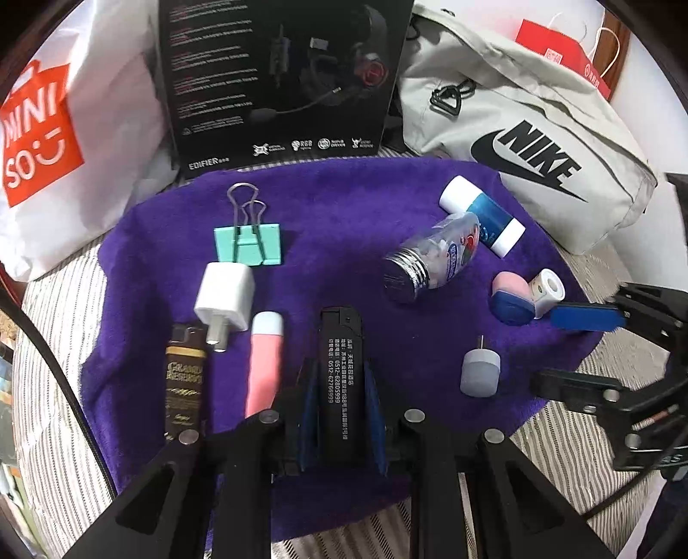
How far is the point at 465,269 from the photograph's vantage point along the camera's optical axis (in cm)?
18.6

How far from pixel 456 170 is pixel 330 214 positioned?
0.13m

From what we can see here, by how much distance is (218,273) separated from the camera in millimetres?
128

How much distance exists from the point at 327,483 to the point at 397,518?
0.05 meters

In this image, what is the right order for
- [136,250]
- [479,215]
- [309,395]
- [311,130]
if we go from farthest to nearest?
[311,130] → [479,215] → [136,250] → [309,395]

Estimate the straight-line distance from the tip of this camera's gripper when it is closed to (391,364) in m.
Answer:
0.03

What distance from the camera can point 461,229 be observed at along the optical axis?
0.15m

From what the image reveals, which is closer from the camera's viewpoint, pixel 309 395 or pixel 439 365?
pixel 309 395

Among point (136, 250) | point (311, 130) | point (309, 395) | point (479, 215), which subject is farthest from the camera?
point (311, 130)

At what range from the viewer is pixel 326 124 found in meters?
0.21

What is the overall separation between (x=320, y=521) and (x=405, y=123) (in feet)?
1.15

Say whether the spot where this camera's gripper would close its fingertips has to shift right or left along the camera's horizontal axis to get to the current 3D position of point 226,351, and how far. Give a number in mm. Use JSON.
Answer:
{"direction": "left", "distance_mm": 62}

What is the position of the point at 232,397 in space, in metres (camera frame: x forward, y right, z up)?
(0.122, -0.056, -0.052)

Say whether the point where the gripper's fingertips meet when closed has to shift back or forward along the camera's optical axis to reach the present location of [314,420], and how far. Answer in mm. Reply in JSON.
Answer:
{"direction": "back", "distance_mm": 34}

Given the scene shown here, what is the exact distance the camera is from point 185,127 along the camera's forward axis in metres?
0.16

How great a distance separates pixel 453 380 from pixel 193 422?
0.14 m

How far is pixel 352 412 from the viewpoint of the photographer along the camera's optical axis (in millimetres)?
107

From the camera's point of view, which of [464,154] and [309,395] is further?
[464,154]

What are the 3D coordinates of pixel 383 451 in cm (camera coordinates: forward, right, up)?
(6.9, 1.3, -4.6)

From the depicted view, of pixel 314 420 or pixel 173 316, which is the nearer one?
pixel 314 420

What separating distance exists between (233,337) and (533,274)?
9.70 inches

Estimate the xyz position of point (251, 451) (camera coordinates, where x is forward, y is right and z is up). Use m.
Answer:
(0.062, -0.025, -0.043)

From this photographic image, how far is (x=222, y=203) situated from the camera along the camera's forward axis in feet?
0.54

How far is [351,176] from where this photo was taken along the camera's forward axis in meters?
0.19

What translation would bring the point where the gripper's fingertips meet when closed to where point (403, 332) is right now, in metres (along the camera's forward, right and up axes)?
(0.023, 0.038, 0.015)

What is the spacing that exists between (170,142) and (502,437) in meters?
0.30

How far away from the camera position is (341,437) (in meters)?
0.10
